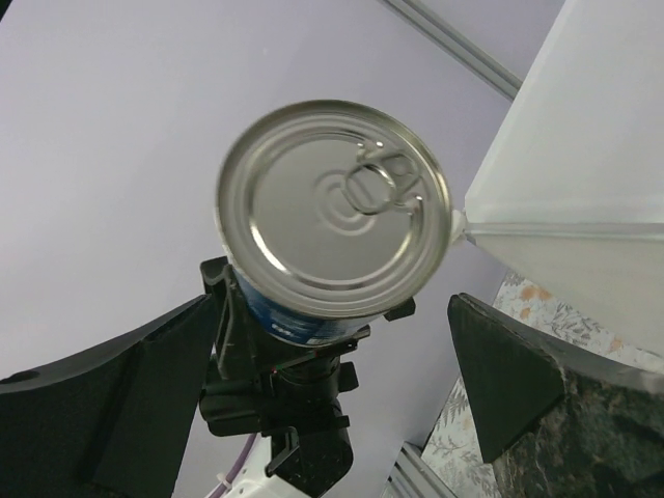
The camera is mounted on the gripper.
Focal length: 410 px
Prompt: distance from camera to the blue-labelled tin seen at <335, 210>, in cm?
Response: Looks like 14.2cm.

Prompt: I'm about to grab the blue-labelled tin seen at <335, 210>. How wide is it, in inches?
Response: It measures about 3.3in.

